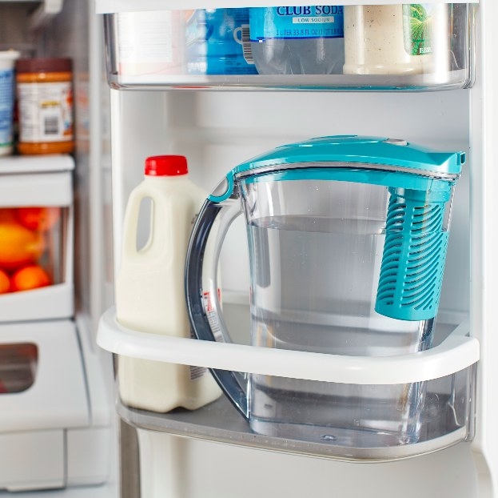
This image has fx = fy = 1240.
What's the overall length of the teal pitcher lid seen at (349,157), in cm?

19.7cm

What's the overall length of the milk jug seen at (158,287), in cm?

23.8cm

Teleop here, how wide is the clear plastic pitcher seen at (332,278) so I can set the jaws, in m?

0.263m

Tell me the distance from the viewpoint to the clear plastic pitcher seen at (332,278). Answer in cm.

106.5cm

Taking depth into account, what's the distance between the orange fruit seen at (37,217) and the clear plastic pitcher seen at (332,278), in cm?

86.4cm

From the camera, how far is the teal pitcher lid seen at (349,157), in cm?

103.2cm

